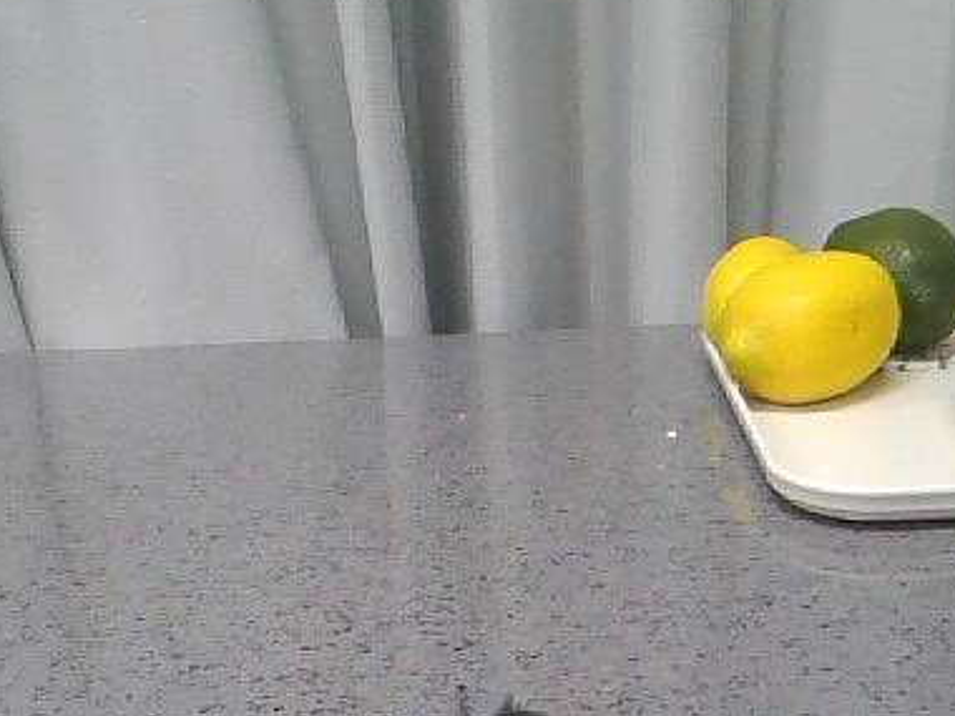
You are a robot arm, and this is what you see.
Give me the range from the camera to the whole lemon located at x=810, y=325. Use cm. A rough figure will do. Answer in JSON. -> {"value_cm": 50}
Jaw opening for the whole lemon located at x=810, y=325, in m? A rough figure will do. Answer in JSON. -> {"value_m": 0.08}
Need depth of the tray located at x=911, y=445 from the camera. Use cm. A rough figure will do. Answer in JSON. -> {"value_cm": 47}
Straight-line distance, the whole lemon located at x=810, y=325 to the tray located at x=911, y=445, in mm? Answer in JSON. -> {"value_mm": 64}
